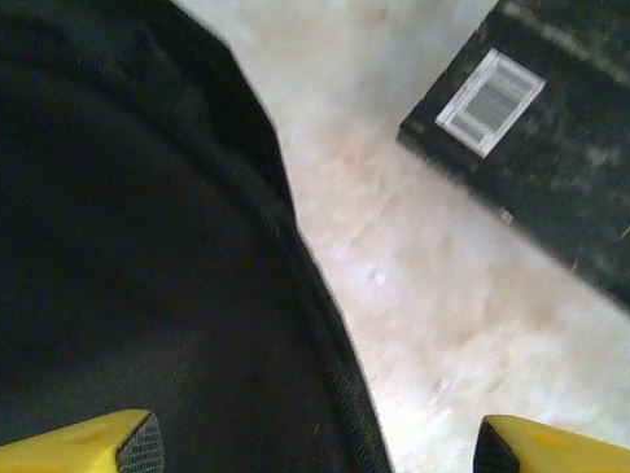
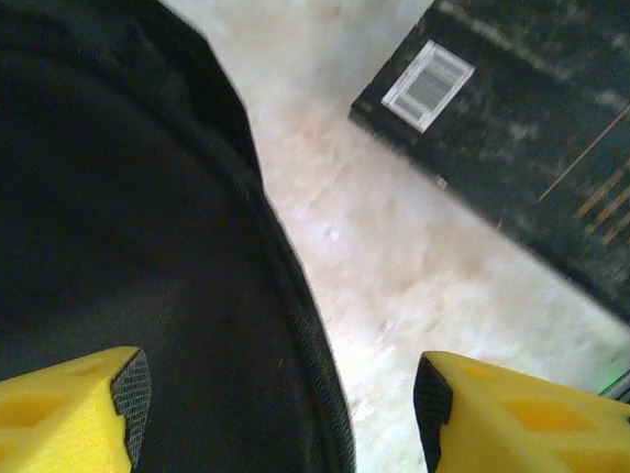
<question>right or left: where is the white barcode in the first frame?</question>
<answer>right</answer>
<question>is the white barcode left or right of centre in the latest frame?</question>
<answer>right</answer>
